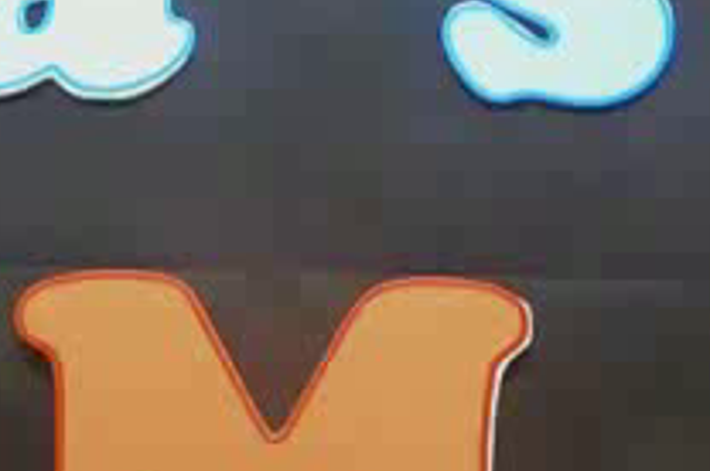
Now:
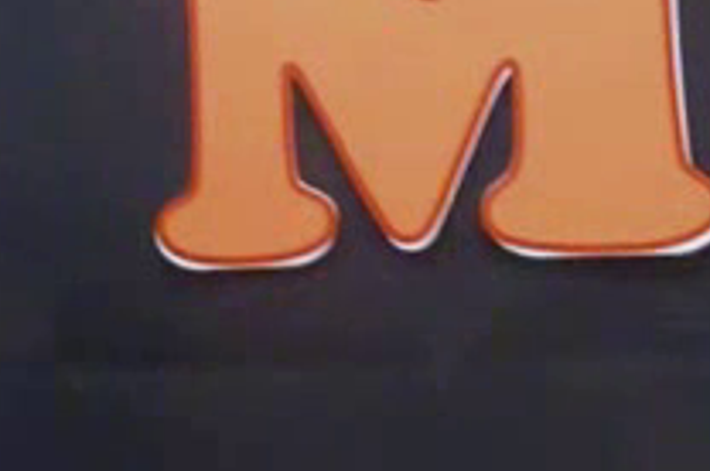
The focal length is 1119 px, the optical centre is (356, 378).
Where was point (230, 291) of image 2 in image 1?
out of view
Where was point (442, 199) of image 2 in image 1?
out of view
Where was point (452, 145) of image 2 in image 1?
out of view
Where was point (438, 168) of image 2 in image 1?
out of view
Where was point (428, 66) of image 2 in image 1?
out of view
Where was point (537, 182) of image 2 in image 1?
out of view
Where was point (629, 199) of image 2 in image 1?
out of view
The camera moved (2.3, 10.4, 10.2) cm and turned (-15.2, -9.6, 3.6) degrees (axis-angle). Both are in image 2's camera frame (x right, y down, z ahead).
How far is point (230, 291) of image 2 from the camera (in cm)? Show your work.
Match in image 1: out of view, so can't triangulate
Estimated depth ≈ 75.1 cm
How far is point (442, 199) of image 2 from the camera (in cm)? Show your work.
Match in image 1: out of view, so can't triangulate
Estimated depth ≈ 70.9 cm
